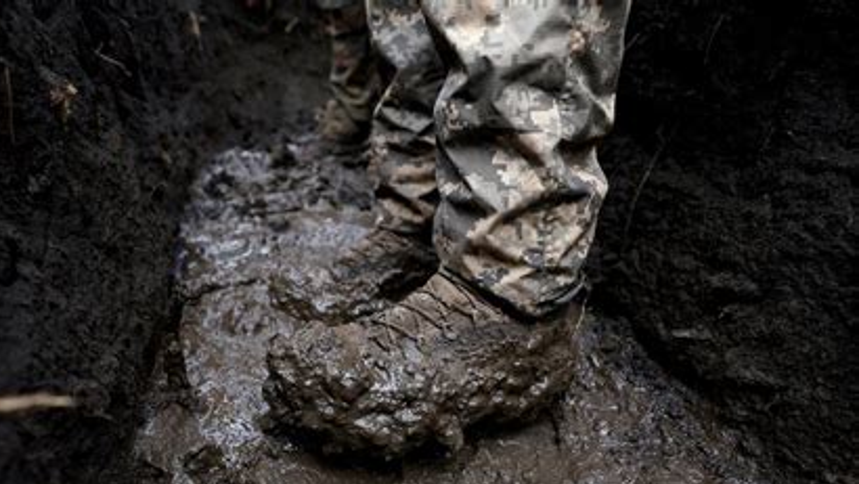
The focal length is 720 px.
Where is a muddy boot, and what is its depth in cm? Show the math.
Pixel: (420, 374)
Opposite edges: (269, 399), (575, 348)
Span in pixels = sqrt((575 - 269)**2 + (399 - 348)**2) = 310 px
Physical span ~ 30.0 cm
Depth = focal length * physical span / span in pixels = 720 * 30.0 / 310 = 69.7 cm
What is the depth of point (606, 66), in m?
0.674
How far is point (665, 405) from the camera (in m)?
0.789
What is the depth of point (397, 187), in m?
0.948
